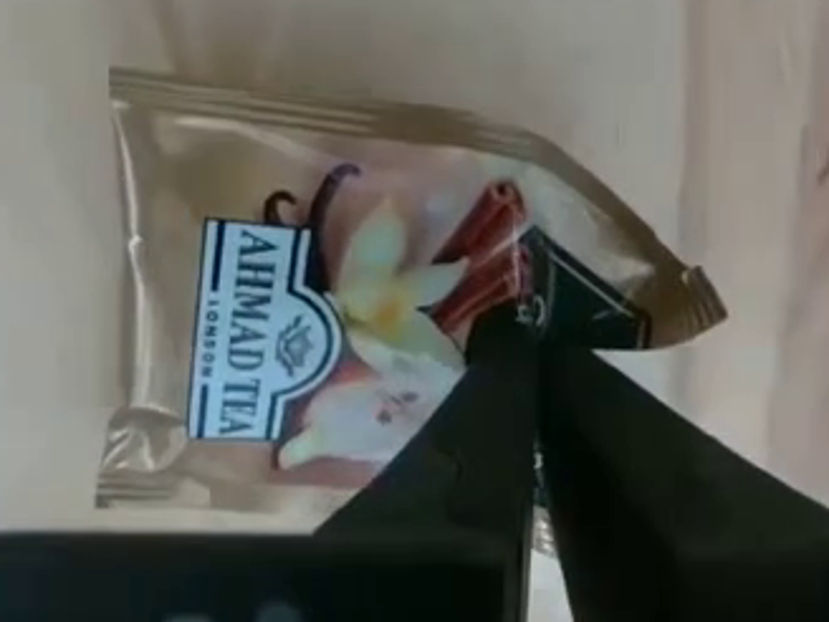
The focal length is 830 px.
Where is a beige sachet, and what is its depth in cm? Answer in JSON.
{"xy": [327, 329], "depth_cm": 10.2}
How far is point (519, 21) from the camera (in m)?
0.095
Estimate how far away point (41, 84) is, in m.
0.089
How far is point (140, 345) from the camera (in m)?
0.103
